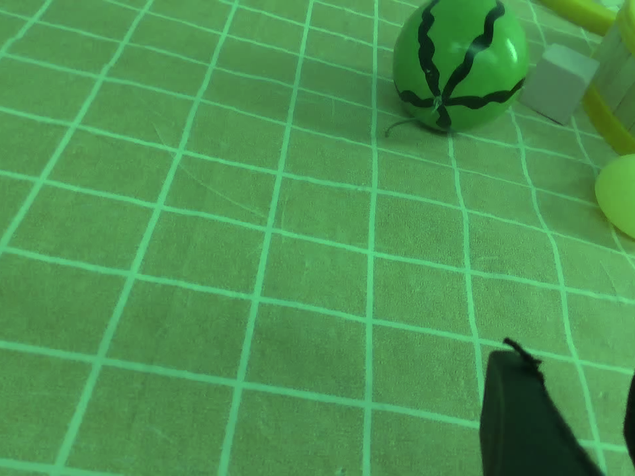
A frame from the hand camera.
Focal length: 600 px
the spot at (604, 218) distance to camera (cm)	33.8
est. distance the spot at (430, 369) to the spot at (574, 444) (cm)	15.8
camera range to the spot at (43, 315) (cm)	21.6
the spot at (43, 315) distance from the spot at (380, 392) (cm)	12.4
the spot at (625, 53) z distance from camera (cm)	39.1
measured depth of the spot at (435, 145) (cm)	34.5
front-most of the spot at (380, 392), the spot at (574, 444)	spot at (574, 444)
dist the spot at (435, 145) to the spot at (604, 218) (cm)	10.6
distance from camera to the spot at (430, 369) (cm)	23.8
